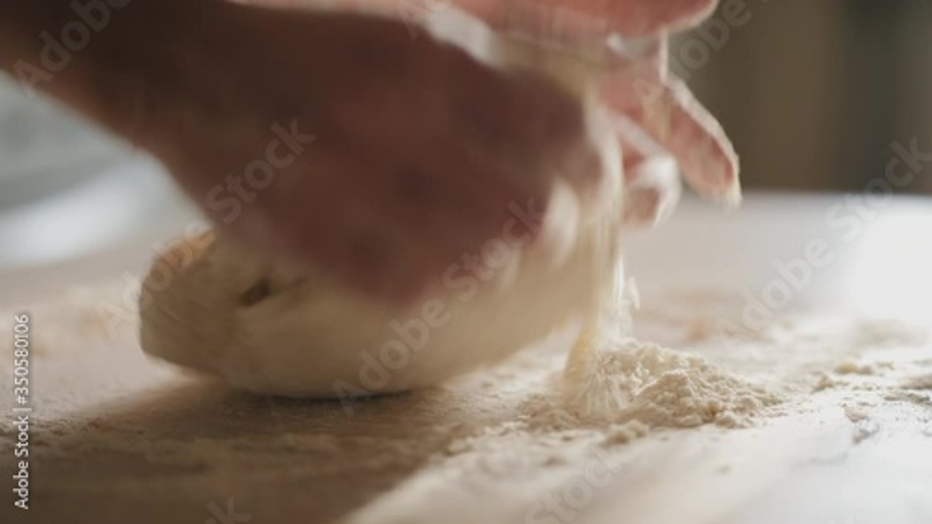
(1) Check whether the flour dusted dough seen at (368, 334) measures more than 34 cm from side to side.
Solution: no
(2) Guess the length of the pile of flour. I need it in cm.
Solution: about 9.1 cm
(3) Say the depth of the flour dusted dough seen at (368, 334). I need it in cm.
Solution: about 71.8 cm
